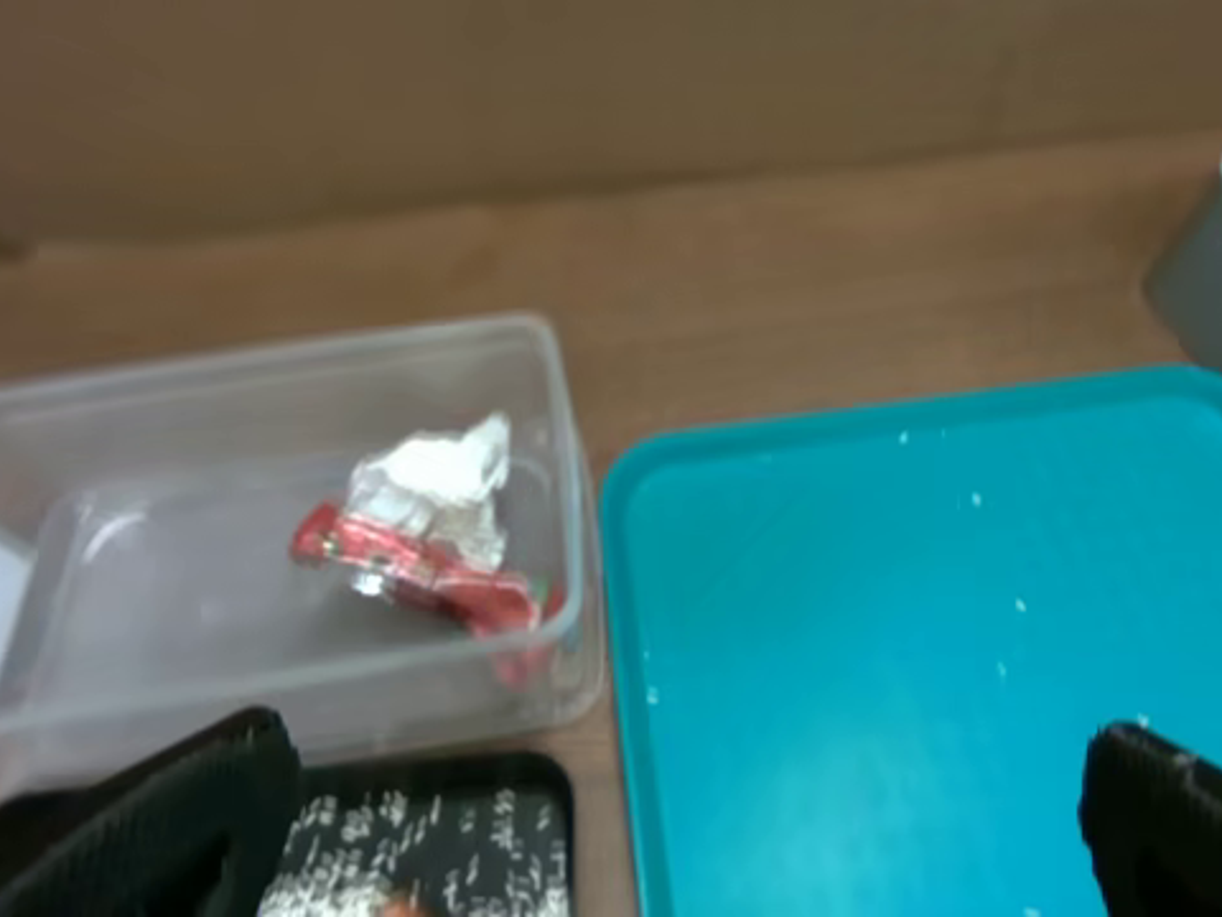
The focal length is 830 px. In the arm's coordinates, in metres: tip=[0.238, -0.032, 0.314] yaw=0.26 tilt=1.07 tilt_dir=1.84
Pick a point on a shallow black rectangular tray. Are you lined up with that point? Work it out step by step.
Shallow black rectangular tray: at (543, 780)
Spot straight below the gripper: below the picture
Error right in the picture ~ -0.075 m
Error up in the picture ~ 0.074 m
Picture right, in the arm's axes = (cos(yaw), sin(yaw)) = (cos(0.26), sin(0.26)) = (0.966, 0.257)
Picture up, in the arm's axes = (-sin(yaw), cos(yaw)) = (-0.257, 0.966)
Move = error right * picture right + error up * picture up = -0.075 * (0.966, 0.257) + 0.074 * (-0.257, 0.966) = (-0.091, 0.052) m
Target = tip + move = (0.238, -0.032) + (-0.091, 0.052) = (0.147, 0.020) m
Length of the move = sqrt((-0.091)**2 + 0.052**2) = 0.105 m
Lined up (within 0.02 m)? 0.105 >= 0.02, so no
